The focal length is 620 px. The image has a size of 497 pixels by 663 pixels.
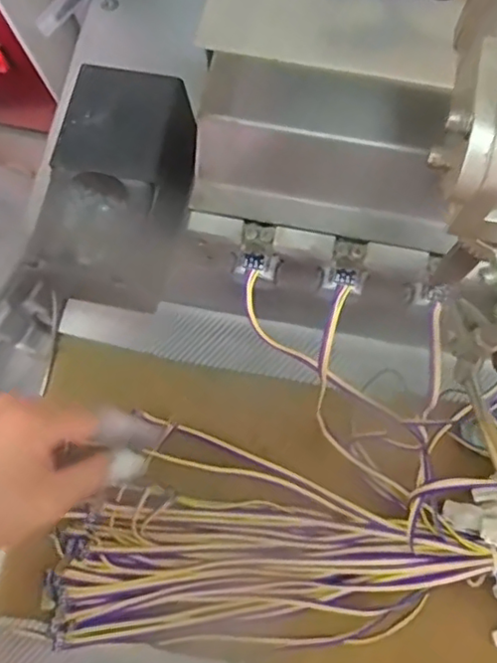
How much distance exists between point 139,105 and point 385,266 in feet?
0.47

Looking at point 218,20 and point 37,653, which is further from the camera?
point 37,653

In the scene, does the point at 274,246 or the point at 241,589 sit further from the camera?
the point at 241,589

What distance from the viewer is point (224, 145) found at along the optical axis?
0.29 metres

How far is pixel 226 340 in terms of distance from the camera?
0.46m

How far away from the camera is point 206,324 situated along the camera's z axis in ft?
1.51

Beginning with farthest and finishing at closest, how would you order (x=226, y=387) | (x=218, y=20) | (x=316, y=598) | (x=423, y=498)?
(x=226, y=387) → (x=316, y=598) → (x=423, y=498) → (x=218, y=20)

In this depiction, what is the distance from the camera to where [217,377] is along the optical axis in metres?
0.46

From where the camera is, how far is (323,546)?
422 mm

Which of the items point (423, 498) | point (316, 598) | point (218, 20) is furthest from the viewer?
point (316, 598)

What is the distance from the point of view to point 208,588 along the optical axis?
0.43 meters

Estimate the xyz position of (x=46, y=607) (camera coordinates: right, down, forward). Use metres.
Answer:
(-0.134, 0.182, 0.430)

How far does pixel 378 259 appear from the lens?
29.3cm

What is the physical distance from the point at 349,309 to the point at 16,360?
27.1 cm

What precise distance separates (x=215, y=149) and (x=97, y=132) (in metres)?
0.06

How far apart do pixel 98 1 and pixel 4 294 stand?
0.690ft

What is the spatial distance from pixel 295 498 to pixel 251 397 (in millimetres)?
77

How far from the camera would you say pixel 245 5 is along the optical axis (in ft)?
0.93

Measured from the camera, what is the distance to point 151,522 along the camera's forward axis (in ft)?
1.40

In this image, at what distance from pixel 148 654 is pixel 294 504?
135mm

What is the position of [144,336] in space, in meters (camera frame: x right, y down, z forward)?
(-0.076, 0.003, 0.455)

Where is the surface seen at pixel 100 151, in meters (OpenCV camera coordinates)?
(-0.072, -0.088, 0.299)
